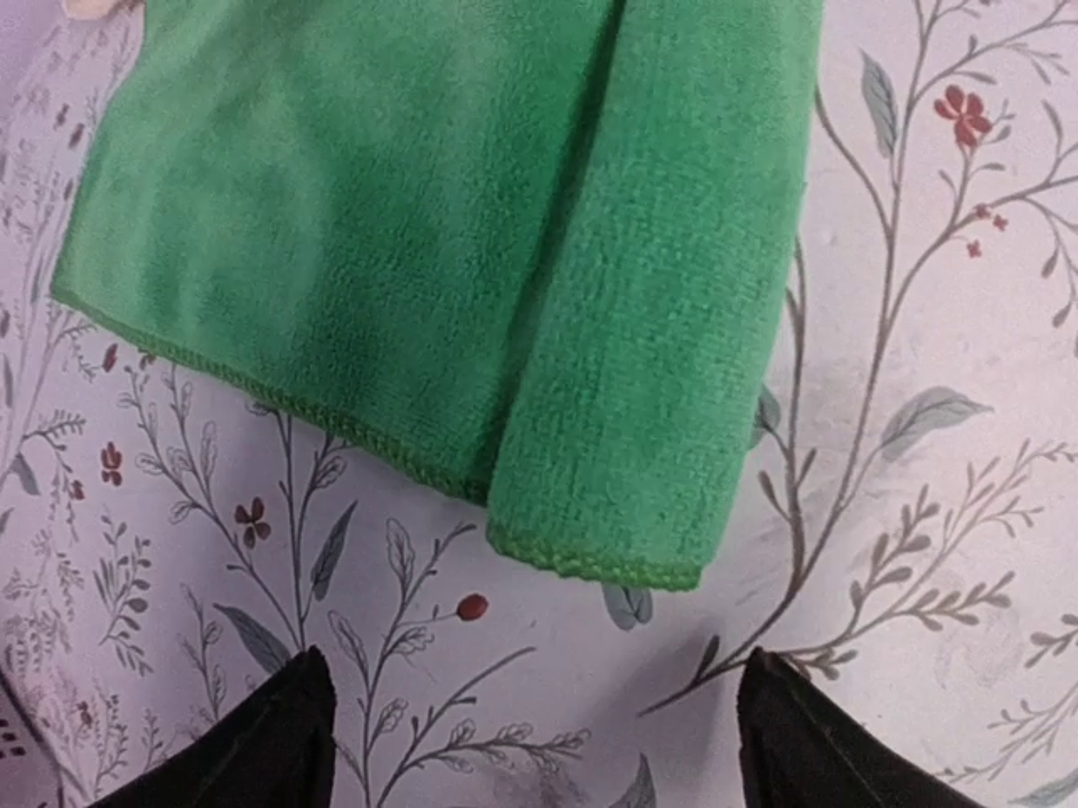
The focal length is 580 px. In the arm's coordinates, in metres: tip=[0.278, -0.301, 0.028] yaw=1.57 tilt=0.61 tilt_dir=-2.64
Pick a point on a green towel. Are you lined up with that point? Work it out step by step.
Green towel: pixel (477, 234)
Where the gripper would land if lowered vertically: (571, 644)
Error right in the image ~ -0.014 m
Error up in the image ~ 0.085 m
Image right, in the arm's axes = (cos(yaw), sin(yaw)) = (cos(1.57), sin(1.57)) = (0.001, 1.000)
Image up, in the arm's axes = (-sin(yaw), cos(yaw)) = (-1.000, 0.001)
Move = error right * image right + error up * image up = -0.014 * (0.001, 1.000) + 0.085 * (-1.000, 0.001) = (-0.085, -0.014) m
Goal = tip + move = (0.278, -0.301) + (-0.085, -0.014) = (0.193, -0.315) m
Length of the move = sqrt((-0.085)**2 + (-0.014)**2) = 0.086 m
Lined up (within 0.02 m)? 0.086 >= 0.02, so no
